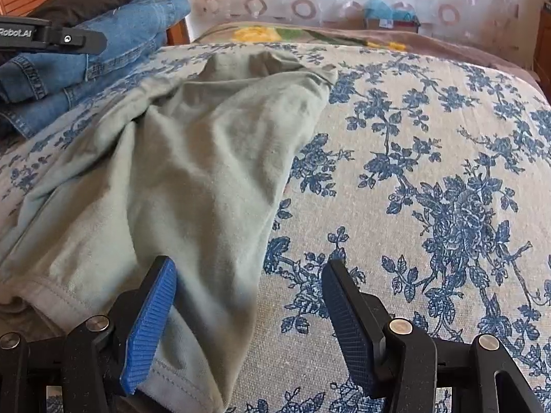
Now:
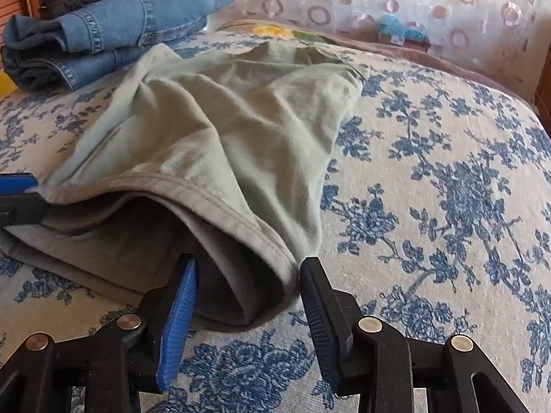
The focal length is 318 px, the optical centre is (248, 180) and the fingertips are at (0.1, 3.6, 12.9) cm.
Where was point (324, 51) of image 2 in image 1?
[282, 56]
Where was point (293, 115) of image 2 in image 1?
[229, 156]
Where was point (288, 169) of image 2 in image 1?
[212, 238]
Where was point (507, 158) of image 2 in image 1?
[511, 159]
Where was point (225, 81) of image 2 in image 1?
[171, 111]
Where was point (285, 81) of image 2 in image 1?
[231, 105]
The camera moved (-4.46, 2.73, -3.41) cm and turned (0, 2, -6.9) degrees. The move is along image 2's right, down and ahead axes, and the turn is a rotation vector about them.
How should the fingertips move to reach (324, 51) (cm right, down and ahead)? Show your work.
Same point in image 1: (282, 56)
Lens distortion: too large to triangulate
Depth ≈ 29.7 cm
Right of the camera ≈ 7.8 cm
Down from the camera ≈ -13.1 cm
From the fingertips = (right, down, depth) − fingertips = (7.8, -13.1, 29.7) − (0.1, 3.6, 12.9) = (7.7, -16.7, 16.8) cm
If I closed now, would that point be between the fingertips? no
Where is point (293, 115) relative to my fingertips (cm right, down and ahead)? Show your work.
Same point in image 1: (229, 156)
Lens distortion: small
With the camera's turn undone = (229, 156) rotated by (0, -2, 6.9) degrees = (221, 153)
Shift in x = 221 − 293 = -72 px
Pixels from centre = 221 − 248 = -27 px
Depth = (focal length × move right − pixels from centre × move ahead) / shift = (318 × (-4.46) − (-27) × (-3.41)) / (-72) = (-1418.28 − 92.07) / (-72) = -1510.35 / (-72) = 21.0 cm
Right of the camera ≈ 3.1 cm
Down from the camera ≈ -4.4 cm
From the fingertips = (right, down, depth) − fingertips = (3.1, -4.4, 21.0) − (0.1, 3.6, 12.9) = (3.0, -8.0, 8.1) cm
If I closed now, would that point be between the fingertips? no
